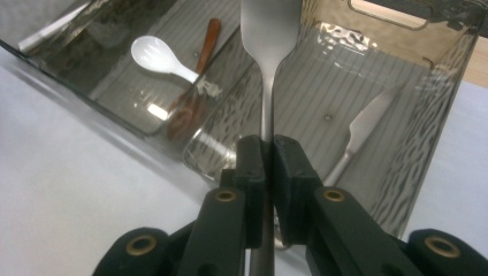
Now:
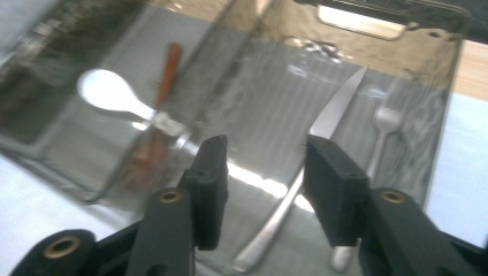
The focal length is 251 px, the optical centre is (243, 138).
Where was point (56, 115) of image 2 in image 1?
[106, 73]
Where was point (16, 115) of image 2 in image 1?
[77, 67]
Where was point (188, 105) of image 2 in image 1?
[229, 69]
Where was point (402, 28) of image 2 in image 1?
[426, 18]
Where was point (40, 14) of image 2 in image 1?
out of view
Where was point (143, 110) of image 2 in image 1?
[187, 74]
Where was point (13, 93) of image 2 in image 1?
[78, 47]
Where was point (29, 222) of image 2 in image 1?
[80, 160]
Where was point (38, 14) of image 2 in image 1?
out of view
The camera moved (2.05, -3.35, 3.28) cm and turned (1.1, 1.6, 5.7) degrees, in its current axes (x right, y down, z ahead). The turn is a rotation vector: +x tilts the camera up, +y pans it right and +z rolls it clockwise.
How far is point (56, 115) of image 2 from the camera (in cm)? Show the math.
In image 1: (106, 73)
Lens distortion: small
Without the rotation = (106, 73) rotated by (-1.1, -1.6, -5.7) degrees = (92, 92)
Disparity in x = 92 - 56 = 36 px
Pixels from centre = 92 - 243 = -151 px
Depth = (focal length × move right - pixels from centre × move ahead) / disparity = (251 × 2.05 - (-151) × 3.28) / 36 = (514.55 - (-495.28)) / 36 = 1009.83 / 36 = 28.1 cm
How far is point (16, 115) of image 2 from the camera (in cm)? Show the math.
In image 1: (77, 67)
Lens distortion: small
Without the rotation = (77, 67) rotated by (-1.1, -1.6, -5.7) degrees = (61, 88)
Disparity in x = 61 - 16 = 45 px
Pixels from centre = 61 - 243 = -182 px
Depth = (focal length × move right - pixels from centre × move ahead) / disparity = (251 × 2.05 - (-182) × 3.28) / 45 = (514.55 - (-596.96)) / 45 = 1111.51 / 45 = 24.7 cm
